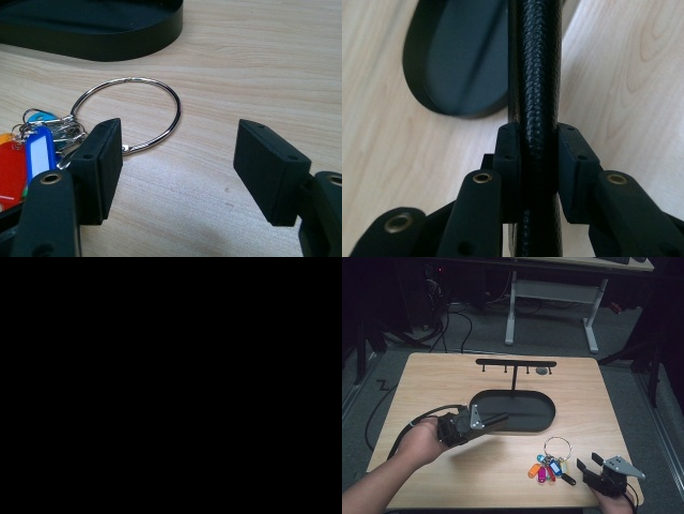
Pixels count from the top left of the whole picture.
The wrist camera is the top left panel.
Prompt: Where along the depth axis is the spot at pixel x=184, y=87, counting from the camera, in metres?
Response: That's 0.207 m.

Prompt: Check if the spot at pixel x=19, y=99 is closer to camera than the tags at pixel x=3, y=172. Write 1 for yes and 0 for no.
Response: 0

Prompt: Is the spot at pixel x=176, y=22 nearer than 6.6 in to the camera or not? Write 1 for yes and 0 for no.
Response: 0

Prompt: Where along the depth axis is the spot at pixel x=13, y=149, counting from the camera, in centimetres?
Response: About 13.8 cm from the camera.

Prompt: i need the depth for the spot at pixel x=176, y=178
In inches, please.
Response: 5.8 in from the camera.

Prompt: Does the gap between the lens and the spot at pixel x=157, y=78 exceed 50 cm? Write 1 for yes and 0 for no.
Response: 0

